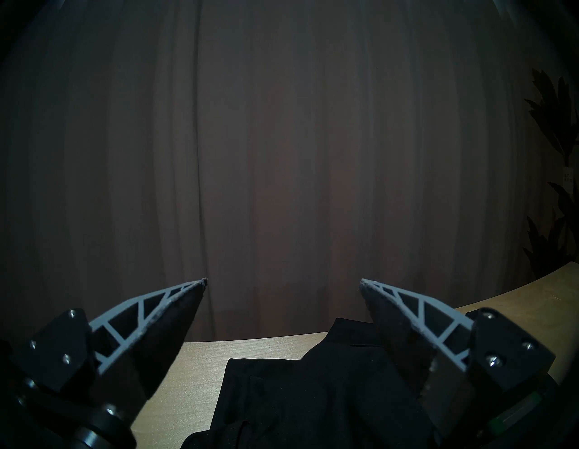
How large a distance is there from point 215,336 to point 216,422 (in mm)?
776

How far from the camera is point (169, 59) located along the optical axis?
656mm

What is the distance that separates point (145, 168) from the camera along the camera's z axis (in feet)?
2.32

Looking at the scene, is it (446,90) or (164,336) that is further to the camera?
(446,90)

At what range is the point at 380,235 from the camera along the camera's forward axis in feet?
2.83

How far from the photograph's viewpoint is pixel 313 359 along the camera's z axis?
9.23 inches

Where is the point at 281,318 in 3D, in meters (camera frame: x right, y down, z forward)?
(-0.016, 0.388, 0.879)

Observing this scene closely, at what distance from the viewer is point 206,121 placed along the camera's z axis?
722 mm

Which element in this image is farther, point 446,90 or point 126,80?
point 446,90

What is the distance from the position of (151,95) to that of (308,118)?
552mm

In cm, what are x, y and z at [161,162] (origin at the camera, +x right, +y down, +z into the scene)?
(-42.0, -20.4, 70.8)

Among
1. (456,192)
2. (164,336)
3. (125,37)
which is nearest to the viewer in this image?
(164,336)

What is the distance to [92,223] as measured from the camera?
710mm

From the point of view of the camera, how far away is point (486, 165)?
0.85m

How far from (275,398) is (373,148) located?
0.83 meters

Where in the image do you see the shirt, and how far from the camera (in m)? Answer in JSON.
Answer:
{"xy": [312, 401], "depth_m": 0.188}

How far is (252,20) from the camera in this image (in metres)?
0.69

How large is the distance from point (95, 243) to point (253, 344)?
80.4 cm
